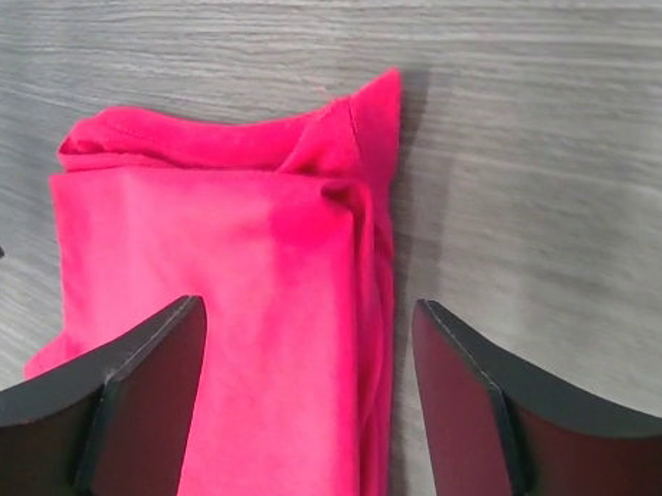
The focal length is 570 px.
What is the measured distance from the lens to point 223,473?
242 mm

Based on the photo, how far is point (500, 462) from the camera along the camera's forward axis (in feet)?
0.27

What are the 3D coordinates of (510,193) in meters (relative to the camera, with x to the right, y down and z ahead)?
(0.062, -0.019, 0.198)

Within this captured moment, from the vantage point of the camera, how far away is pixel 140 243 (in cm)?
25.7

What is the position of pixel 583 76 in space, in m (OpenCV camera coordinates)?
(0.082, -0.056, 0.184)

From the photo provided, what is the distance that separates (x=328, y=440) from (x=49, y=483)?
158 millimetres

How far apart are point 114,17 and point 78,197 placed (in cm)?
10.2

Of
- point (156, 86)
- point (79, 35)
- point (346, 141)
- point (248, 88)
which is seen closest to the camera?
point (346, 141)

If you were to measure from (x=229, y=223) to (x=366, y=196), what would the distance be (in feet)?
0.18

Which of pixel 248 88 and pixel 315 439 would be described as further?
pixel 248 88

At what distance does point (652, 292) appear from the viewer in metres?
0.18

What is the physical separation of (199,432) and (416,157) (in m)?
0.15

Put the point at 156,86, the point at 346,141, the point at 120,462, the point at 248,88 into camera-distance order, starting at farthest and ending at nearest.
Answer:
1. the point at 156,86
2. the point at 248,88
3. the point at 346,141
4. the point at 120,462

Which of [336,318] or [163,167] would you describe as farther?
[163,167]

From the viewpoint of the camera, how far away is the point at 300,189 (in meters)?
0.20

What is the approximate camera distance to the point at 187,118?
0.28 meters

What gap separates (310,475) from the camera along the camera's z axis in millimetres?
218

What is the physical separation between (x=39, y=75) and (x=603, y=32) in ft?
1.04

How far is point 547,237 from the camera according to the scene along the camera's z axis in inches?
7.55

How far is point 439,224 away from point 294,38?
0.343 ft

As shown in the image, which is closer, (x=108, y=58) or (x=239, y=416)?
(x=239, y=416)

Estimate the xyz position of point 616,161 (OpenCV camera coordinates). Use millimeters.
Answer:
(90, -27, 180)

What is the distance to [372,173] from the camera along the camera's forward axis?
0.20 meters
